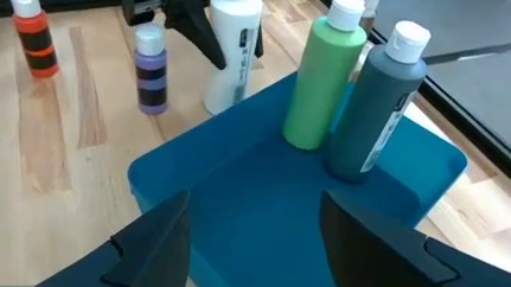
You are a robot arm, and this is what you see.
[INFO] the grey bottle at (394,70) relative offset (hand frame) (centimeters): right: 12.2, then up: 0.3, then forward: 21.2
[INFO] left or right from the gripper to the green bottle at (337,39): right
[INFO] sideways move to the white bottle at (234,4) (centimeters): left: 0.6
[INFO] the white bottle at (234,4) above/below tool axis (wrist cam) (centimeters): up: 5.1
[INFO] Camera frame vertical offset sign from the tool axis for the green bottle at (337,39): up
